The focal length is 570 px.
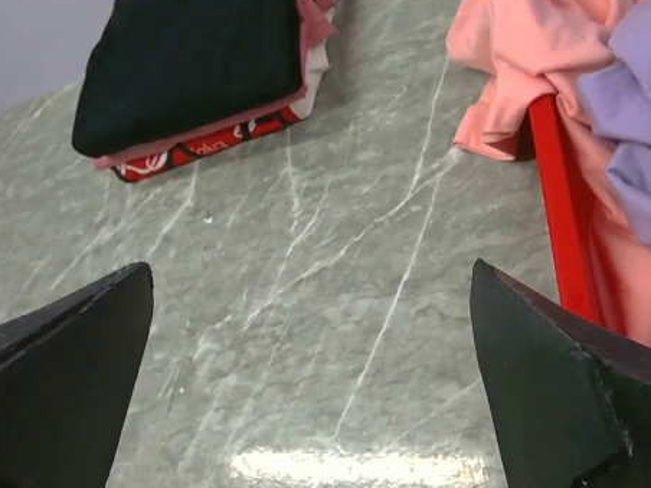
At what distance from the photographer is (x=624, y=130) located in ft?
0.969

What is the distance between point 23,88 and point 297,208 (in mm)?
584

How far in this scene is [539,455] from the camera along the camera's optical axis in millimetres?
102

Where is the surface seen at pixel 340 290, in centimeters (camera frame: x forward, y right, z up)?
(42.8, 1.1, -3.4)

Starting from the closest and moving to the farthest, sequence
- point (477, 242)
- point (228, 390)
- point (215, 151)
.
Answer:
point (477, 242), point (228, 390), point (215, 151)

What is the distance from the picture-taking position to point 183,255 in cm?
52.2

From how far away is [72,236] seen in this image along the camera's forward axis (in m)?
0.615

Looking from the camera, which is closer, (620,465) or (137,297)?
(620,465)

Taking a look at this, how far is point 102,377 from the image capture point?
0.395ft

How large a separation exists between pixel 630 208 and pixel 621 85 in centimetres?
7.6

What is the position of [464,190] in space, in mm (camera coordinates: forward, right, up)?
(420, 103, 40)

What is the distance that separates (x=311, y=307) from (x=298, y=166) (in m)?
0.142

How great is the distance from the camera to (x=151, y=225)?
0.564 meters

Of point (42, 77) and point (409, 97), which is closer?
point (409, 97)

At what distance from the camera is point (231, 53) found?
1.603 ft

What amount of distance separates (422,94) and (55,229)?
431 millimetres

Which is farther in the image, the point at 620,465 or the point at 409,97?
the point at 409,97

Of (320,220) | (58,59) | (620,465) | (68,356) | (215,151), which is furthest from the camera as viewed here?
(58,59)

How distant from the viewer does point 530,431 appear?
106 millimetres

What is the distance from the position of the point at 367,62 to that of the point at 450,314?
27.3cm

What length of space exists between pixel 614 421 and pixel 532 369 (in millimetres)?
30

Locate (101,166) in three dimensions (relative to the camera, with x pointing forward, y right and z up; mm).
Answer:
(595, -237, 82)

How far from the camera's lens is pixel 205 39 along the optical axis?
512mm
